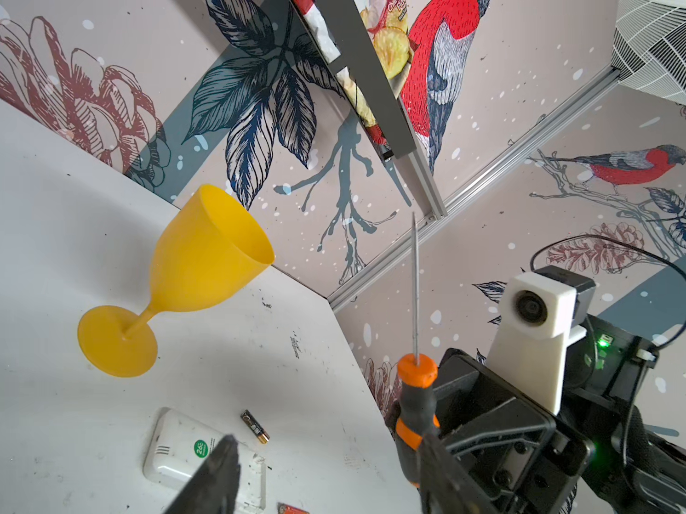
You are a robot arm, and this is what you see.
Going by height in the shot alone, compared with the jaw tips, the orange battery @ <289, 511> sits lower.
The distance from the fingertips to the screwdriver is 3.0 in.
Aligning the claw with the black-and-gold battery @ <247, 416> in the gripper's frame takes 3.6 in left and 8.8 in down.
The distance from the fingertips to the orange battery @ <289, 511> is 12.3 in.
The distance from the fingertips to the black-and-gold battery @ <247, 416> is 12.3 in.
